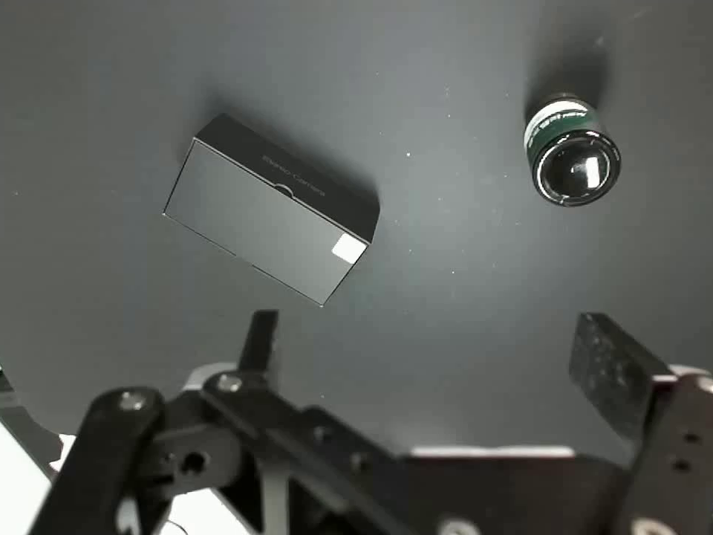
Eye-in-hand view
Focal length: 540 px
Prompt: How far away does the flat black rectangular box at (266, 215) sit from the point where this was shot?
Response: 550 millimetres

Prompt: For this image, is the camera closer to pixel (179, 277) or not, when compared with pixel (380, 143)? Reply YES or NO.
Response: NO

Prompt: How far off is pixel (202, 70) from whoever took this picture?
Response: 551 millimetres

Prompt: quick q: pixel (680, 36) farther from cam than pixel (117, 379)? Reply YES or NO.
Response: NO

